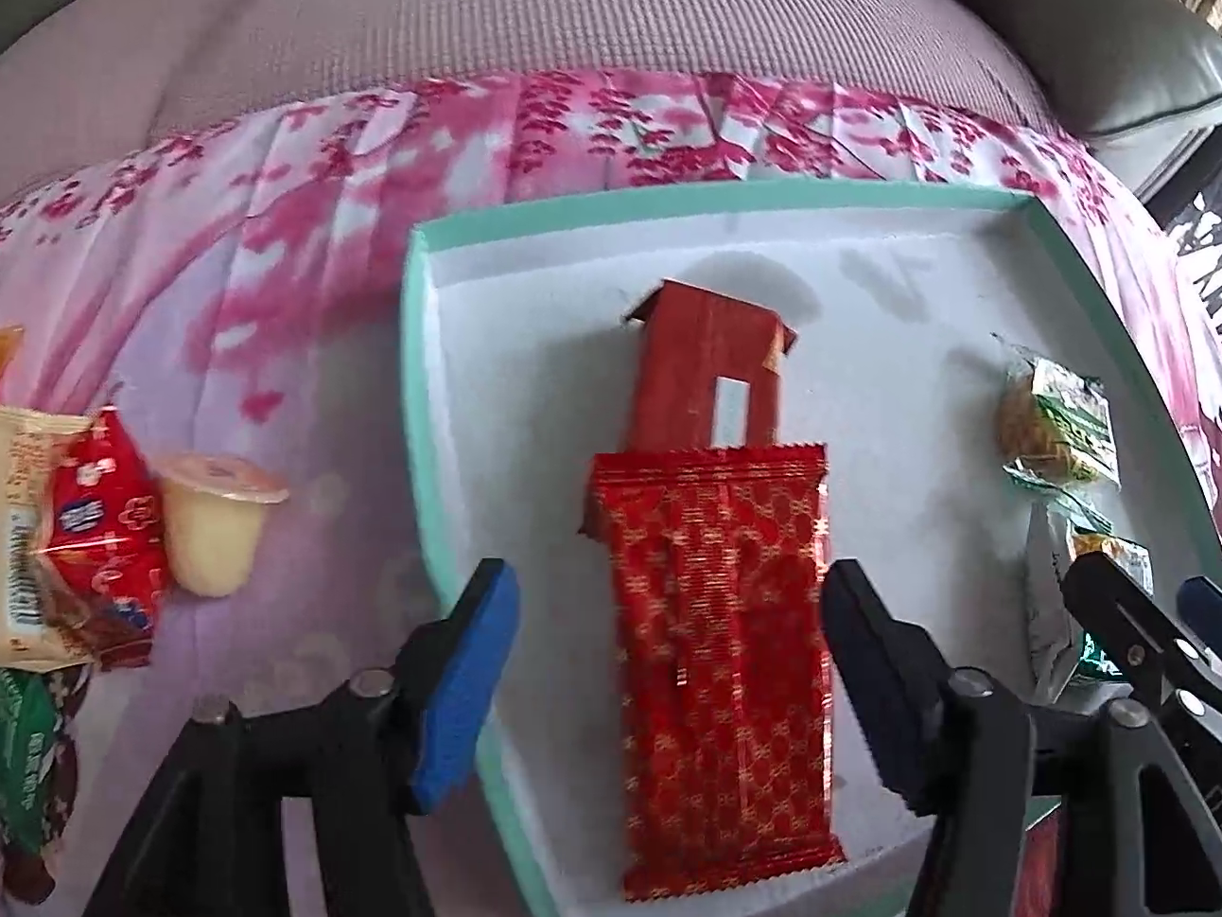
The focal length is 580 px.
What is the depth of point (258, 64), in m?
0.250
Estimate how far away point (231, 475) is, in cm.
13.4
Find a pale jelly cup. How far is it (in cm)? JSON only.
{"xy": [213, 522], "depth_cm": 12.2}
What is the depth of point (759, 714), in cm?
13.0
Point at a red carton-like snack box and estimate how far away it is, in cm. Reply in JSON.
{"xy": [709, 378], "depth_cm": 16.3}
